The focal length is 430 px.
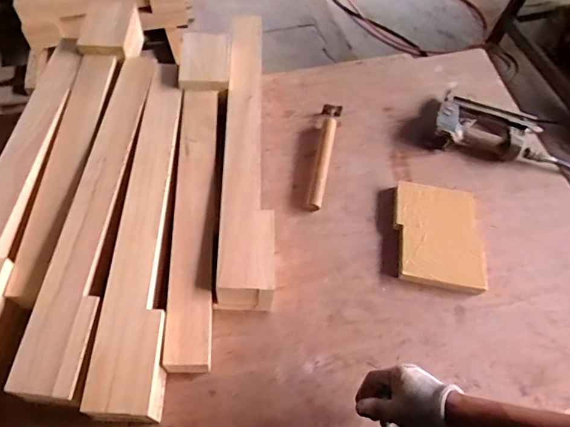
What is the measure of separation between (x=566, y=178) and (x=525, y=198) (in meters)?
0.123

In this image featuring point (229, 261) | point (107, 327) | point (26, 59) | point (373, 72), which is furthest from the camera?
point (26, 59)

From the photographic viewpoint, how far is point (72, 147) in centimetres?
81.8

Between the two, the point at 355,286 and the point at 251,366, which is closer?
the point at 251,366

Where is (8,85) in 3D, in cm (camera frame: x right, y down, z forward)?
(-141.5, -65.8, 208.2)

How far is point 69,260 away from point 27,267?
0.086 m

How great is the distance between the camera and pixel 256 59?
3.519 ft

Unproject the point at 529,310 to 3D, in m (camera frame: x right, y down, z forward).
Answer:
(0.451, 0.181, 0.839)

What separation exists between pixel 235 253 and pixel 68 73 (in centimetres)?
60.7

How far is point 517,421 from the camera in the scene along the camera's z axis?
0.528 meters

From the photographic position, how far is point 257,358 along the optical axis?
29.85 inches

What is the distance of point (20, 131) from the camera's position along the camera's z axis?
2.733 ft

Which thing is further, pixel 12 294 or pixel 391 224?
pixel 391 224

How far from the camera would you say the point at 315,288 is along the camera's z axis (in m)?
0.834

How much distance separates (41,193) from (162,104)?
0.310m

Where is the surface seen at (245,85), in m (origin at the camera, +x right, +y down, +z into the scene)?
(-0.091, -0.293, 0.974)

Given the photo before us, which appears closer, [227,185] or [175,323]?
[175,323]

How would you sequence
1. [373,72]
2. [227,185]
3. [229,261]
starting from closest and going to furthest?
[229,261] < [227,185] < [373,72]

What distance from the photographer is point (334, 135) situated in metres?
1.017

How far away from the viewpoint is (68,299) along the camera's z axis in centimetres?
66.4

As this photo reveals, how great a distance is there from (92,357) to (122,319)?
68 mm

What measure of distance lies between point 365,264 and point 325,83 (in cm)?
49.5

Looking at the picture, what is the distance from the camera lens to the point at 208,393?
2.348ft
